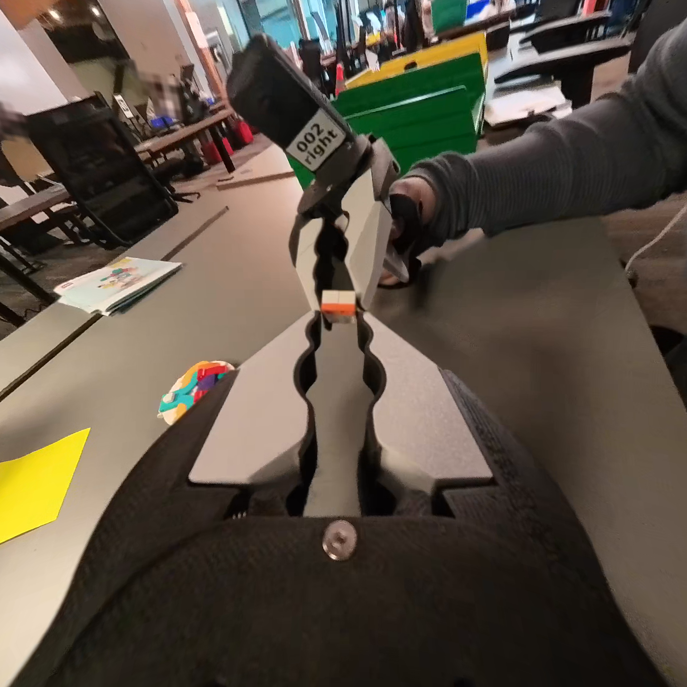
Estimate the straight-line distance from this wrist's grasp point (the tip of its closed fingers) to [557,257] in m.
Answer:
0.220

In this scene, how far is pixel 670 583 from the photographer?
112 millimetres

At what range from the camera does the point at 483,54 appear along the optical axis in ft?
2.221

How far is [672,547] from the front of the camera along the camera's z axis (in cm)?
11.8

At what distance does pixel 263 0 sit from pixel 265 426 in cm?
785.6

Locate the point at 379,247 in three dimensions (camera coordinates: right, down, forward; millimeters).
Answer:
(19, -53, 158)

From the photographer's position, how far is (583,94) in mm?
652

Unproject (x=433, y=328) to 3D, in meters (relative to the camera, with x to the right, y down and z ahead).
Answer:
(0.072, -0.012, 0.233)

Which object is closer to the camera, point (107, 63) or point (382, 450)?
point (382, 450)

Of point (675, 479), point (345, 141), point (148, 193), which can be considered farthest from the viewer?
point (148, 193)

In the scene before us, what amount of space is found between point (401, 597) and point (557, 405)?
6.68 inches

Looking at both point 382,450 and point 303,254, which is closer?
point 382,450

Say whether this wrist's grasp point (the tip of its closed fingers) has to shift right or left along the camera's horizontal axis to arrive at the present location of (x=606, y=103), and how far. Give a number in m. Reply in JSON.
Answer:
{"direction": "right", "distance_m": 0.226}

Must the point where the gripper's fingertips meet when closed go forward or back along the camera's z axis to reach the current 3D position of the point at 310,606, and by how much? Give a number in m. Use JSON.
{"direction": "back", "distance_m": 0.109}

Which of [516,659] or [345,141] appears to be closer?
[516,659]

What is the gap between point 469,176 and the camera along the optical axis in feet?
0.875

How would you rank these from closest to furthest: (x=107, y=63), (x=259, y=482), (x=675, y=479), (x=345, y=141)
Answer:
1. (x=259, y=482)
2. (x=675, y=479)
3. (x=345, y=141)
4. (x=107, y=63)

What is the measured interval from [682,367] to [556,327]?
0.239ft

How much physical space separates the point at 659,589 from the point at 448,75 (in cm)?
65.7

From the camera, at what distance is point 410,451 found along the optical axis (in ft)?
0.228

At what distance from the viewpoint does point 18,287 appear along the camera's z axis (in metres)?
3.013

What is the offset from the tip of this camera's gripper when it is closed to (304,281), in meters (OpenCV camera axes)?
(-0.025, -0.024, 0.029)

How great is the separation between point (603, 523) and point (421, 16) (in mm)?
4725

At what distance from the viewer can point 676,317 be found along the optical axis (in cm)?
91.6

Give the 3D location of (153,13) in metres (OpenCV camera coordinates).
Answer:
(-3.242, -5.644, 4.923)

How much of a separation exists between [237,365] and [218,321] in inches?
3.29

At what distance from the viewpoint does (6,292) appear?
298.5 centimetres
